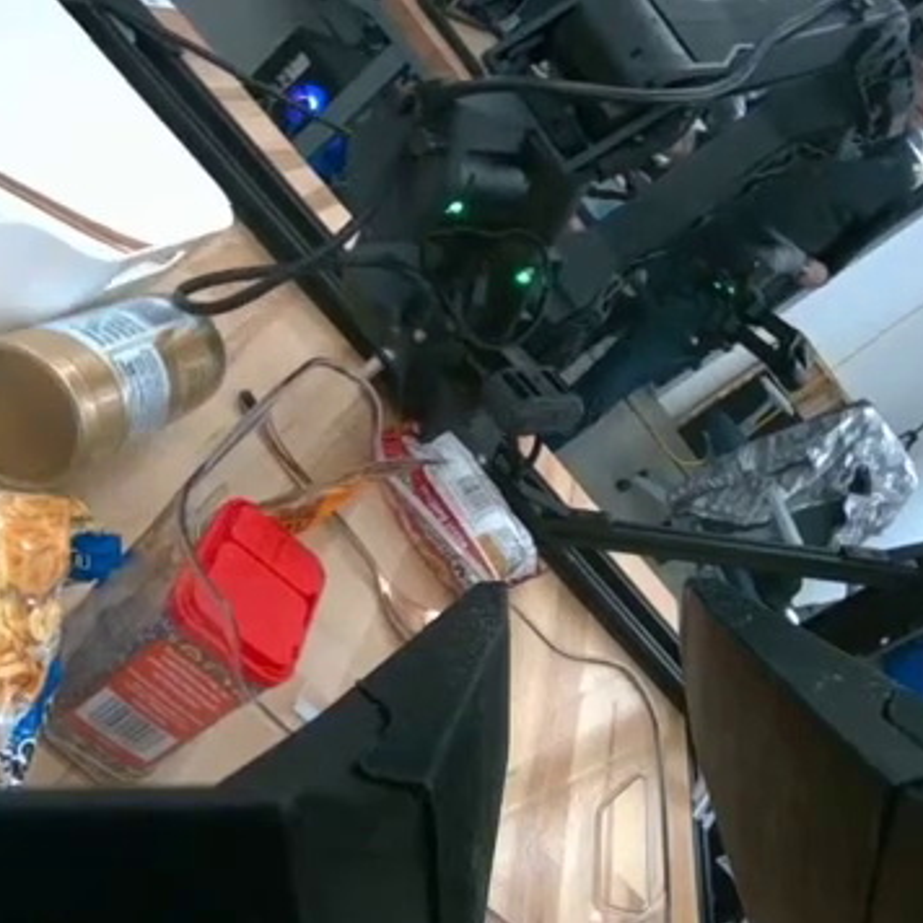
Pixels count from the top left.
If you stood behind the camera looking the way it points, which hand would be on the side of the red square lid: left or right?
Answer:
left
Of the right or left border of the picture, which does the gold-lidded jar @ (x=68, y=387) sit nearer to?
Answer:
left
With the photo rotated by one half turn, is the gold-lidded jar @ (x=68, y=387) to the right or left of the red square lid?
Answer:
right
